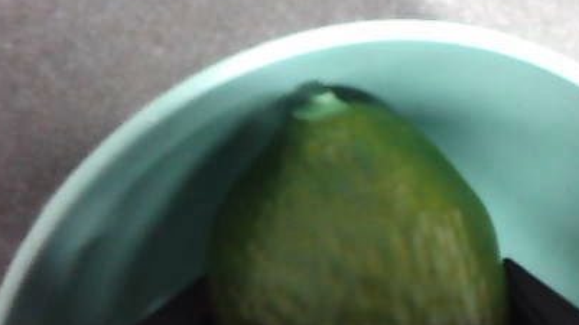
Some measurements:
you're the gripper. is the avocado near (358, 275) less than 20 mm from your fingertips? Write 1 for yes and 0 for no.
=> 0
